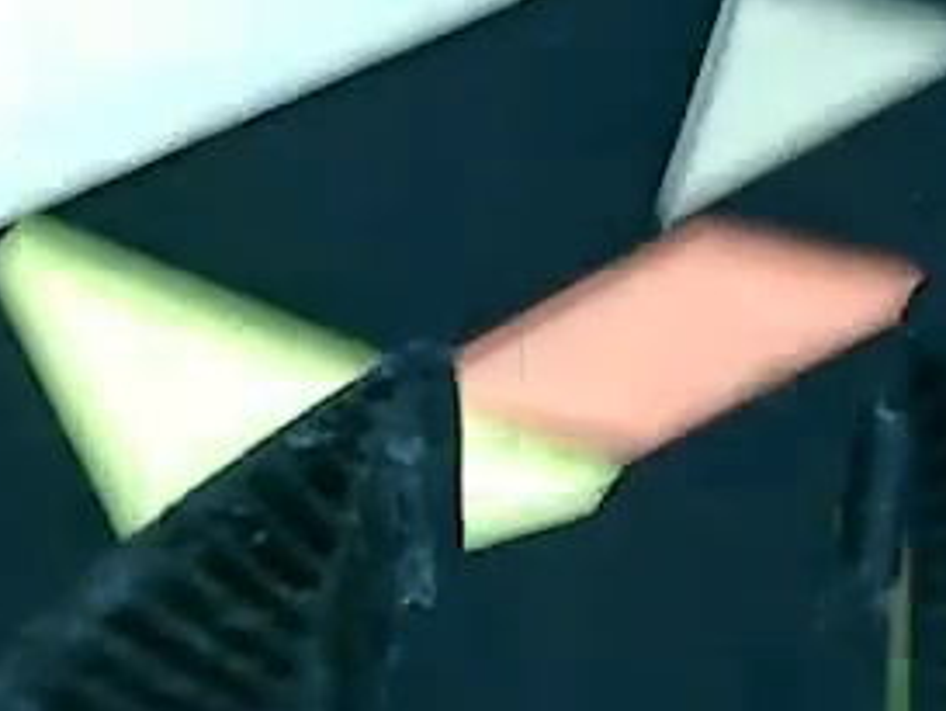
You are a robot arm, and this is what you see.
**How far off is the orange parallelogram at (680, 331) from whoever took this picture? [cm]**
about 24.5 cm

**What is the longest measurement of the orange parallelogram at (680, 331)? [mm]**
about 61 mm

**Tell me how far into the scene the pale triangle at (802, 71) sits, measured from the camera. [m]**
about 0.235 m

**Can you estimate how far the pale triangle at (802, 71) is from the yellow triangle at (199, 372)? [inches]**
about 3.9 in

